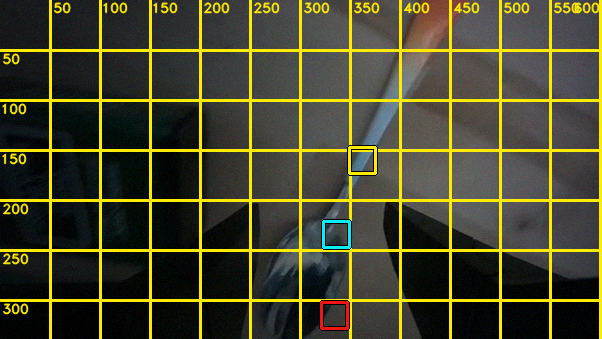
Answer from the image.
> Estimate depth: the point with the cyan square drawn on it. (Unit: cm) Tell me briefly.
13.4 cm or so.
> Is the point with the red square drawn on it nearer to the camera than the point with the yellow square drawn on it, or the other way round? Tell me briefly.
the point with the yellow square drawn on it
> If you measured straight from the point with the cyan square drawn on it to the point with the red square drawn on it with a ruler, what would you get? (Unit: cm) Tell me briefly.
Roughly 5.2 cm in a straight line.
